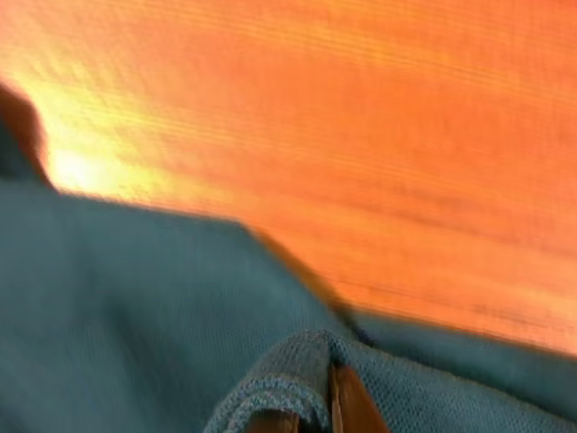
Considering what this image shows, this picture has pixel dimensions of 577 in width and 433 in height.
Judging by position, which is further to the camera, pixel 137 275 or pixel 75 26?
pixel 75 26

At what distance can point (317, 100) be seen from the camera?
0.159 meters

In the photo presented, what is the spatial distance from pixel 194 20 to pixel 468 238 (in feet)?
0.409

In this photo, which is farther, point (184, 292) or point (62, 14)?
point (62, 14)

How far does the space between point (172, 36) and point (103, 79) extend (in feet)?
0.094

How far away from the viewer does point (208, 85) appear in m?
0.161

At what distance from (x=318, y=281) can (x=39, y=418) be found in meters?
0.094

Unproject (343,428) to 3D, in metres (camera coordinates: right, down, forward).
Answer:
(0.008, 0.031, 0.065)

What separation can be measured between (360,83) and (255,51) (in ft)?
0.129

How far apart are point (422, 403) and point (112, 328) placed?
97 millimetres

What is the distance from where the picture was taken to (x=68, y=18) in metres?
0.167

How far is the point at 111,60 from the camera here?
164mm

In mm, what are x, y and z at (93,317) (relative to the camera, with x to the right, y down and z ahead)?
(-60, 31, 143)

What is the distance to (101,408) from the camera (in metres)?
0.138

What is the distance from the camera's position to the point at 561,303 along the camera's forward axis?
0.478ft

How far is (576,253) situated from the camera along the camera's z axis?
148 mm

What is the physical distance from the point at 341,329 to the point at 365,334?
0.036 ft

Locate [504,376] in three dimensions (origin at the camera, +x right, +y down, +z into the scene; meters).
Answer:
(0.070, 0.052, 0.140)

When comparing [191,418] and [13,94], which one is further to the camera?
[13,94]

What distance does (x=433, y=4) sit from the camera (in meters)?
0.161

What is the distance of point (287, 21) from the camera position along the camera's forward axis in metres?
0.163
